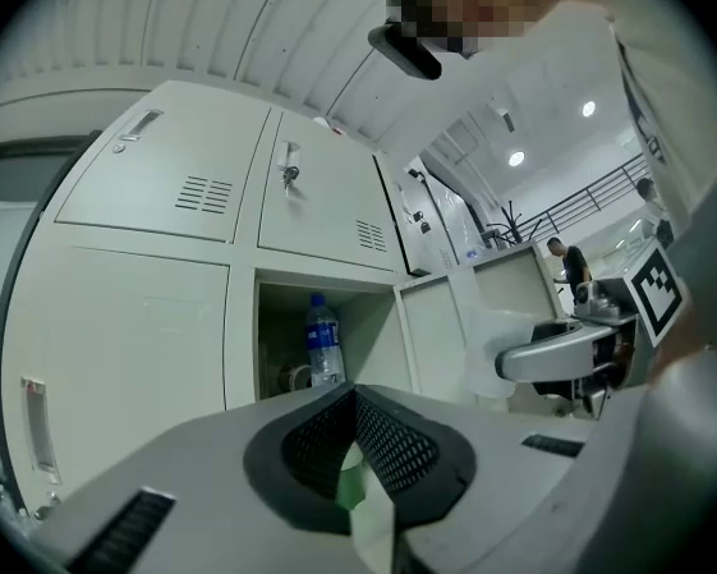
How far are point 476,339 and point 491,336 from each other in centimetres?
1.5

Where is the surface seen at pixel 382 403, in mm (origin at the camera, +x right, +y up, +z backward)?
(12, -55, -84)

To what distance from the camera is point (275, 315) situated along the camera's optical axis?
23.16 inches

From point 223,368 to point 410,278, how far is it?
1.180 ft

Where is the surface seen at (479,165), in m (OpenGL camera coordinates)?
(3.198, 3.190, -4.091)

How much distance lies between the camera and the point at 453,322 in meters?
0.298

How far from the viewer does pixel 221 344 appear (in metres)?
0.169

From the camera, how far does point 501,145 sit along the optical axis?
11.732ft

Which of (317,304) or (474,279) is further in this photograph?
(317,304)

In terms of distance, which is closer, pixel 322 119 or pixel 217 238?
pixel 217 238

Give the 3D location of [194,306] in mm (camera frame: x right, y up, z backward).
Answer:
(-170, -20, -164)

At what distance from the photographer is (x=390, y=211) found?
1.516 ft

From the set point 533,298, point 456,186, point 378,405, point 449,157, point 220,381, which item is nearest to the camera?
point 378,405

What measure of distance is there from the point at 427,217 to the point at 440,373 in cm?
46.6

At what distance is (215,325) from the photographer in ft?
0.562

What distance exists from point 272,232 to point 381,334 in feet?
0.953

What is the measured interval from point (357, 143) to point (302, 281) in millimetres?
504

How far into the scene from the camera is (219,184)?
8.64 inches

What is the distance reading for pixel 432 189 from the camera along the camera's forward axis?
0.728 m

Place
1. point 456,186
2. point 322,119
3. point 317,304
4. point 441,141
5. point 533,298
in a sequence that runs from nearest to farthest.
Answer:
point 533,298, point 317,304, point 322,119, point 441,141, point 456,186

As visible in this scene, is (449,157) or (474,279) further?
(449,157)

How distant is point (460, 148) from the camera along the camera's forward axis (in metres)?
3.665

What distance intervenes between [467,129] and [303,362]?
5.422m
